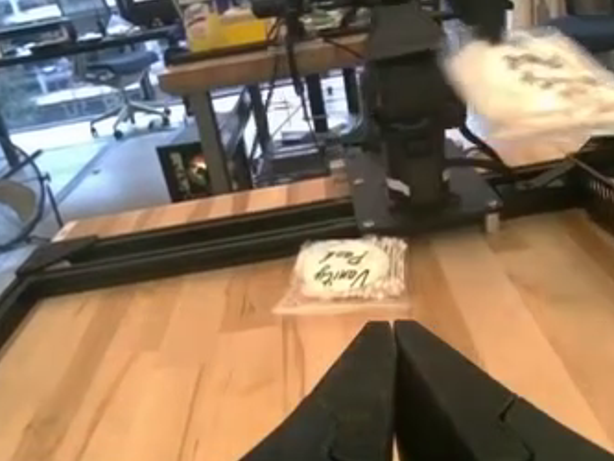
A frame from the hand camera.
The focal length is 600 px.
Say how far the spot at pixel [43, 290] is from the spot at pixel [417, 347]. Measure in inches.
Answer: 21.0 in.
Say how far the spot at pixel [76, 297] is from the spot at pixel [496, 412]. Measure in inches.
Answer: 21.0 in.
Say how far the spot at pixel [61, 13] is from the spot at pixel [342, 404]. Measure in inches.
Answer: 176.2 in.
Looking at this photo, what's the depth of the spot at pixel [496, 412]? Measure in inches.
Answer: 2.7 in.
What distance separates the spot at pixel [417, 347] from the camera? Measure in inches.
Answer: 3.7 in.
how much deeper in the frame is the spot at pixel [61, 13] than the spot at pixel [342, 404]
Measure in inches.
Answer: 154.8 in.
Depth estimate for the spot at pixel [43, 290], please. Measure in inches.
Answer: 22.0 in.
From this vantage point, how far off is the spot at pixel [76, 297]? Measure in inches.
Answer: 21.6 in.
